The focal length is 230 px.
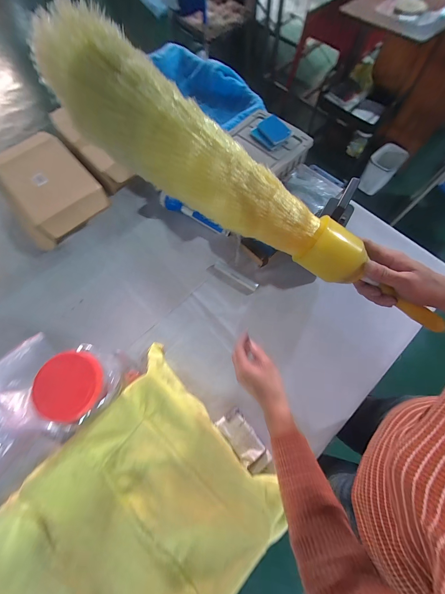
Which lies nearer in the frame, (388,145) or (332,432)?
(332,432)

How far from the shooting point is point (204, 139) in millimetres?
240

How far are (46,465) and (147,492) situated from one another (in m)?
0.192

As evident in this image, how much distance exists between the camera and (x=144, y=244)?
697mm

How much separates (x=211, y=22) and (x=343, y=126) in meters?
1.251

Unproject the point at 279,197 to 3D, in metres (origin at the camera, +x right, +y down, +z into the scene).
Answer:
(0.065, -0.115, 0.263)

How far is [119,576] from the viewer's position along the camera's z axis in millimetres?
381

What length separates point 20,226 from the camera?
0.720m

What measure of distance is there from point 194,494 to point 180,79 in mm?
1189

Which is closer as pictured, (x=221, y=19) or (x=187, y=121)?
(x=187, y=121)

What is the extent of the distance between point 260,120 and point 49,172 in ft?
2.143

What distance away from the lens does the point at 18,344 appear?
60.8 centimetres

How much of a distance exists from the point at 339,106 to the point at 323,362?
1874 millimetres

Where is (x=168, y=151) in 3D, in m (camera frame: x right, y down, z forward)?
(-0.057, -0.154, 0.242)

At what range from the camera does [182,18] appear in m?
1.532

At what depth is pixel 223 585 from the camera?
0.364m

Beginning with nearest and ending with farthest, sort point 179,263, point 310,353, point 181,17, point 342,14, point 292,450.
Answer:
point 292,450 → point 310,353 → point 179,263 → point 342,14 → point 181,17

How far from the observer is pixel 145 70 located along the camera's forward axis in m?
0.223

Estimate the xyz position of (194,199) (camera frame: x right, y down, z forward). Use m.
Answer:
(-0.033, -0.116, 0.272)

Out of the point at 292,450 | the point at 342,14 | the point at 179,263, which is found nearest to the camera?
the point at 292,450

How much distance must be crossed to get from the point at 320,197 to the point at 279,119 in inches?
10.35

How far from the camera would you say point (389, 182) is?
1.851 meters
